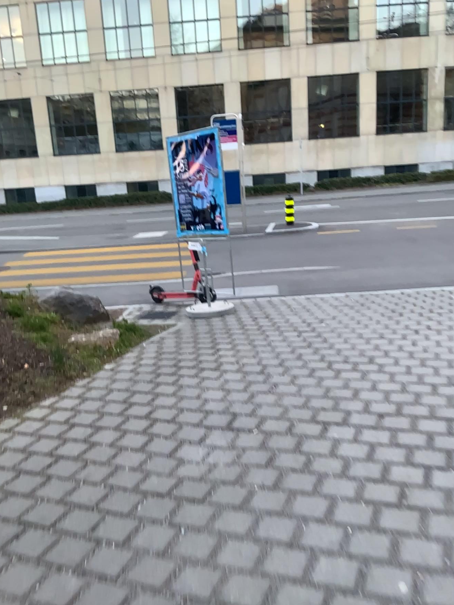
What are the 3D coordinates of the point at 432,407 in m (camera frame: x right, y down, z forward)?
(1.32, 0.67, 3.53)

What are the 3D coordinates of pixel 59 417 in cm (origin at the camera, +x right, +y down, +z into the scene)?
(-115, 79, 377)

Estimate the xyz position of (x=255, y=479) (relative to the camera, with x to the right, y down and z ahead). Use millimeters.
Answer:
(145, 910, 2834)

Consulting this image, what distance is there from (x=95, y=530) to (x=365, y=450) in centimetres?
148

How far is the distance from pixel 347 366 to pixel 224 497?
2.05 meters

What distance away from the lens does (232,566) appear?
220 centimetres

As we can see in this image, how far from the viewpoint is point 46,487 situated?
2.89 m

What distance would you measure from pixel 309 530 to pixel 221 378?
6.80ft

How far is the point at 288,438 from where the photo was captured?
3.27 m

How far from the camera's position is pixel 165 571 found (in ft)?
7.20

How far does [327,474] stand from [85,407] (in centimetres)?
188

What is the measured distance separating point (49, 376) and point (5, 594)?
247 cm

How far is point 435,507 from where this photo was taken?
248cm

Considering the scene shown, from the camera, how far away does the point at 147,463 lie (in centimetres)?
308

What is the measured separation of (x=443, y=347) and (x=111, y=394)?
9.13 feet

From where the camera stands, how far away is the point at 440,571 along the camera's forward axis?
209cm

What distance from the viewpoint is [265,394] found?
399 cm

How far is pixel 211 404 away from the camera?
153 inches
